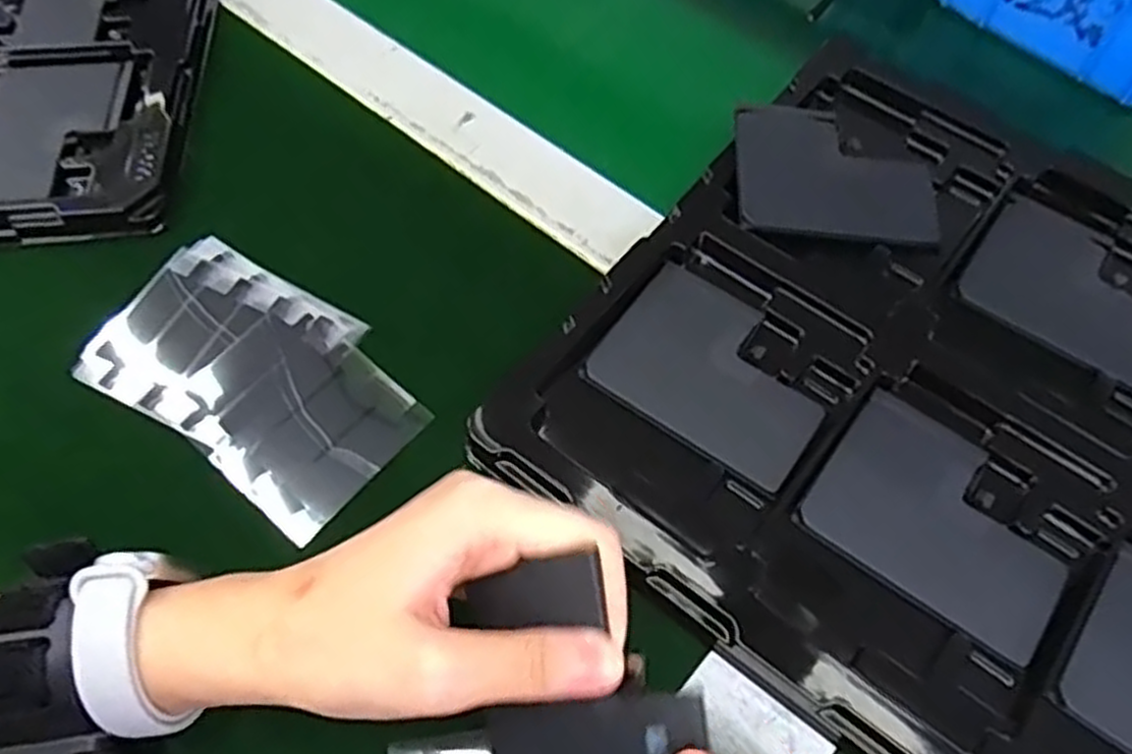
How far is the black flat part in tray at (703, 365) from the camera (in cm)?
32.7
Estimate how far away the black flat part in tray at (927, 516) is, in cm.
29.9
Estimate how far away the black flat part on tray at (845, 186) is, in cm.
36.4
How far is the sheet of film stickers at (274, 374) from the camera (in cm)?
33.9
